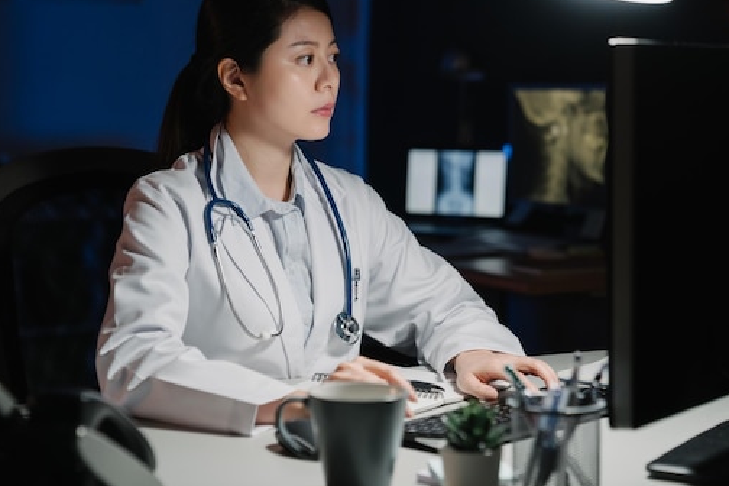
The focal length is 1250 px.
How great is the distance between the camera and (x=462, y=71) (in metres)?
4.29

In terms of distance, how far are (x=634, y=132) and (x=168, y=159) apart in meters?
1.05

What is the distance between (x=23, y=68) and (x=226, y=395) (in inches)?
126

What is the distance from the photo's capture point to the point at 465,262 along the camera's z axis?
345cm

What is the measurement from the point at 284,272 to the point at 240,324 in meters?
0.11

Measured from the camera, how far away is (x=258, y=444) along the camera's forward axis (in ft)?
4.51

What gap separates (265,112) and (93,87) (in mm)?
2733

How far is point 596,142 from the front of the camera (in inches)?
148

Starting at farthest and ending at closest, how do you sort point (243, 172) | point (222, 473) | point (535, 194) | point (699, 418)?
point (535, 194), point (243, 172), point (699, 418), point (222, 473)

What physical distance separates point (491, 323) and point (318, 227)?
301 millimetres

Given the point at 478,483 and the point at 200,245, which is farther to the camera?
the point at 200,245

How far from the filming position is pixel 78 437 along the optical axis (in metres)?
1.00

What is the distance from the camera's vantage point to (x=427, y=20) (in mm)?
4644

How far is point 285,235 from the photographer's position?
189 centimetres

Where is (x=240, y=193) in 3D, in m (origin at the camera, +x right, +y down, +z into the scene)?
(-0.18, -0.07, 1.85)

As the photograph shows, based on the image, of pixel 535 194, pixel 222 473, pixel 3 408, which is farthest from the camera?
pixel 535 194

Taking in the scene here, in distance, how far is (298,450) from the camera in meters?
1.31

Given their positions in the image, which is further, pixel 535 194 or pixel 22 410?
pixel 535 194

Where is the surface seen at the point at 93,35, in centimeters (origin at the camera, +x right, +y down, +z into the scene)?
(-97, -75, 446)

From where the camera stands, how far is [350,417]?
1.14m

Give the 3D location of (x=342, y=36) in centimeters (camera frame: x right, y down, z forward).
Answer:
(-9, -82, 495)

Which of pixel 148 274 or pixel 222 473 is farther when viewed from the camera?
pixel 148 274

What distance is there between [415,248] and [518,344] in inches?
11.6
